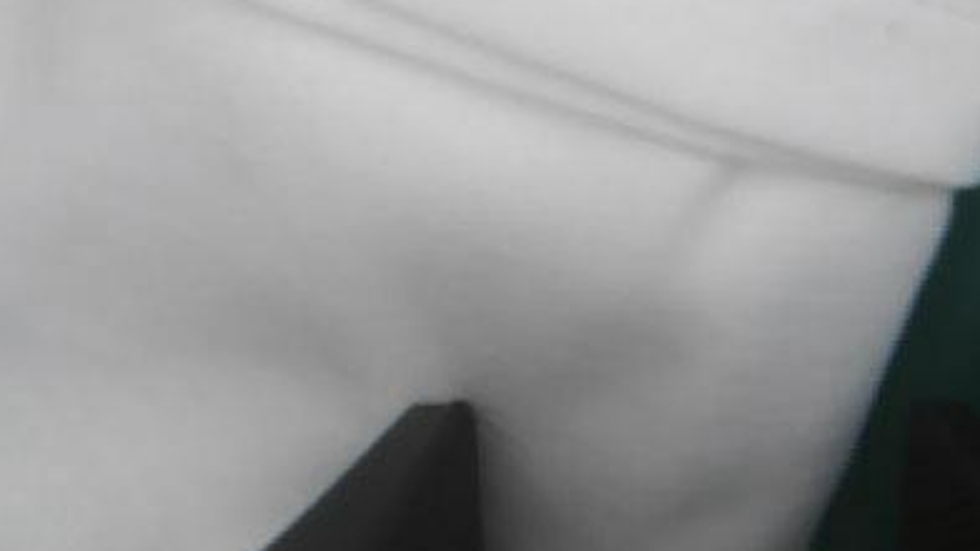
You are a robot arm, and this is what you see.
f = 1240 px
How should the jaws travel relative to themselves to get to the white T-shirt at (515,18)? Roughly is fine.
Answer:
1cm left, 5cm up, 0cm forward.
